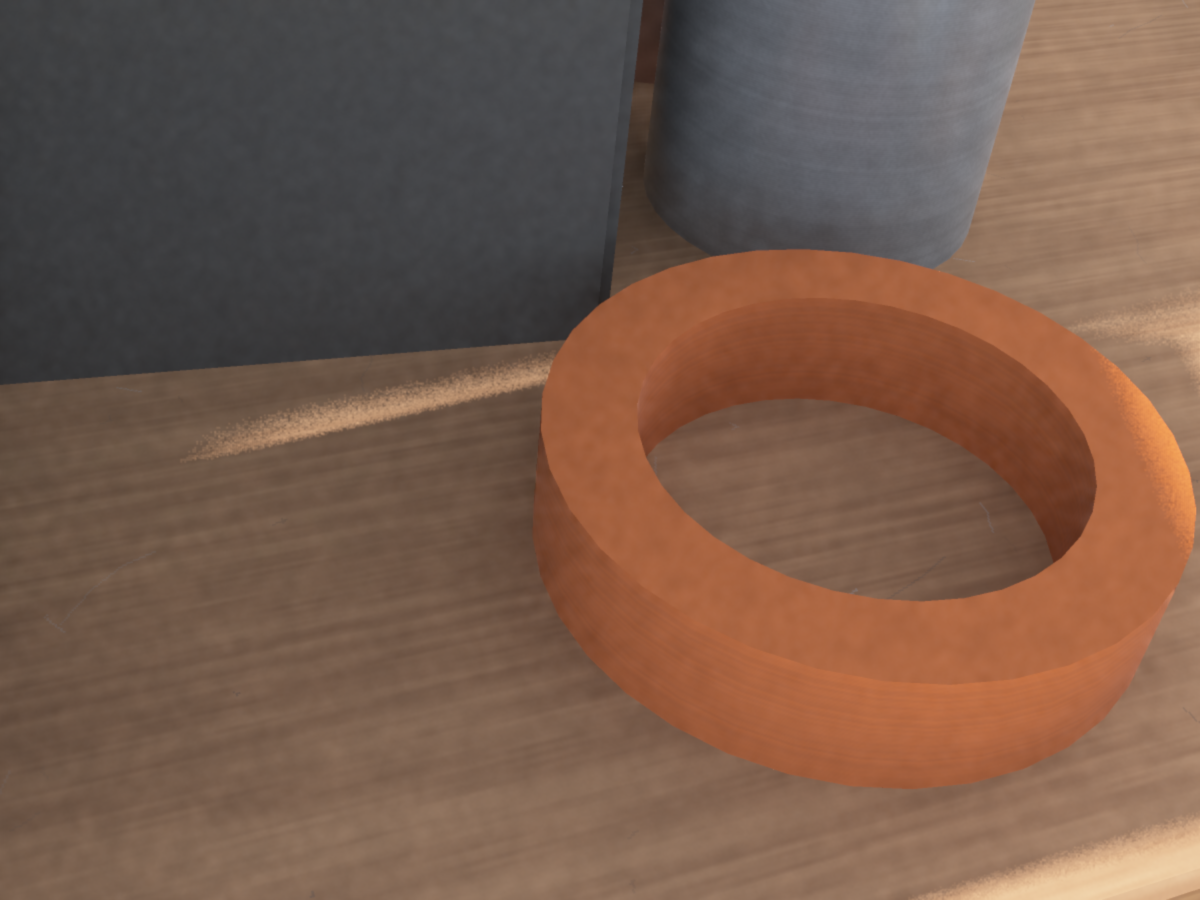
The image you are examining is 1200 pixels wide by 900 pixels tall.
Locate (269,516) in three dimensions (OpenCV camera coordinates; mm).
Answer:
(-56, 11, 261)

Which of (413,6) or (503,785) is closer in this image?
(503,785)

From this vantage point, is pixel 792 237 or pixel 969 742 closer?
pixel 969 742

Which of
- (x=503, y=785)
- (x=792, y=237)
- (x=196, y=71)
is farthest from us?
(x=792, y=237)

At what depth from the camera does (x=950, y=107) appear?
305 mm

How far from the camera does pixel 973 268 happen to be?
1.109 feet

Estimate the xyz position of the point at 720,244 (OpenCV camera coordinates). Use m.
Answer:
(0.026, -0.044, 0.330)

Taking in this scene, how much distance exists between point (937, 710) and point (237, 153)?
14.7 cm

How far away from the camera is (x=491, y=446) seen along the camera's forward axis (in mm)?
279

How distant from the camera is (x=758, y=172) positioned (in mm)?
314

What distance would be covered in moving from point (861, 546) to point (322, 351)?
10.8 centimetres

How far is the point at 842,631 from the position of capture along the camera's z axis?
0.22m

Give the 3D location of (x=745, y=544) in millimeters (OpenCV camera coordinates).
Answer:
(25, 16, 266)

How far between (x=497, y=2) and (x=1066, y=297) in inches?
5.81

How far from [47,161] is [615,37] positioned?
0.10 meters

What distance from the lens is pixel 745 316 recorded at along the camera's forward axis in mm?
280

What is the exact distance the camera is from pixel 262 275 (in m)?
0.28

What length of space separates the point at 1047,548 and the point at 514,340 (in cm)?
10.8

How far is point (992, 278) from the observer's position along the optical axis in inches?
13.21

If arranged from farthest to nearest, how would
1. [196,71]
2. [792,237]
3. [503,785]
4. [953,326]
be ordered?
[792,237] → [953,326] → [196,71] → [503,785]

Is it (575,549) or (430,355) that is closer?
(575,549)

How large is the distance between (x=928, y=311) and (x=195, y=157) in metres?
0.13

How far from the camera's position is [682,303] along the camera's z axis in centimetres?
27.7
